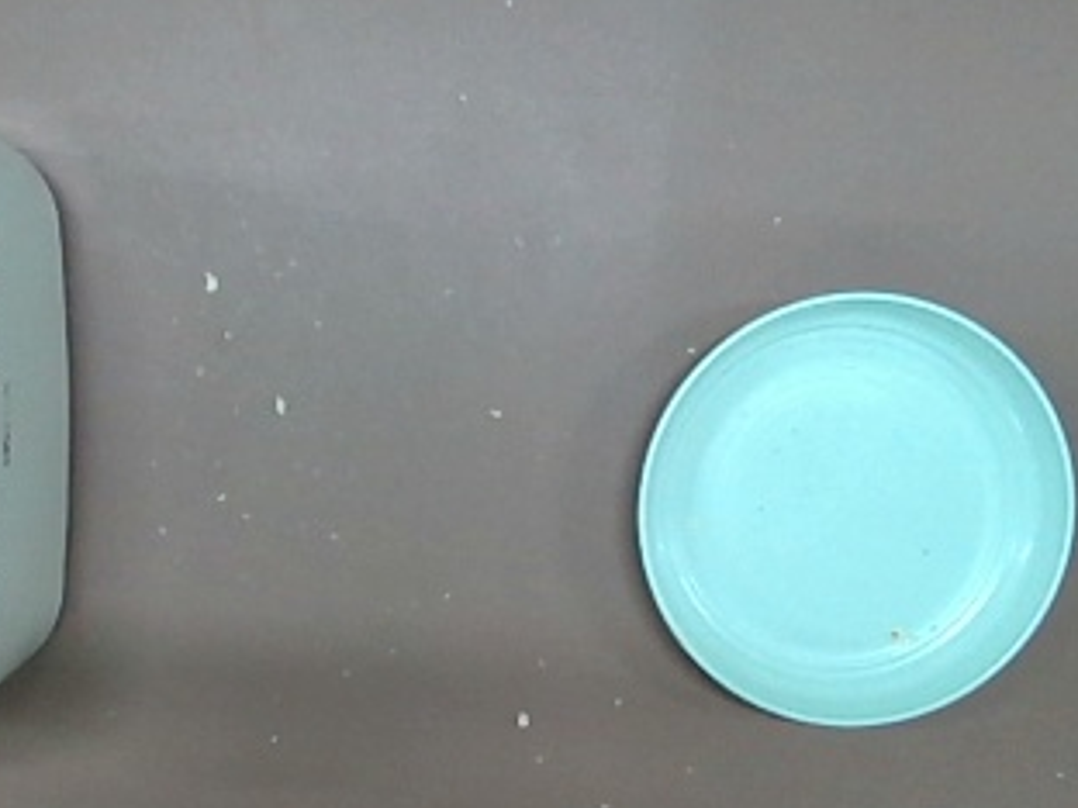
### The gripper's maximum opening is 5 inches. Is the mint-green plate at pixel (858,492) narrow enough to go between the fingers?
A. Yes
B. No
B

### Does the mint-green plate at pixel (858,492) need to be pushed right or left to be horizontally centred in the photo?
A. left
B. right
A

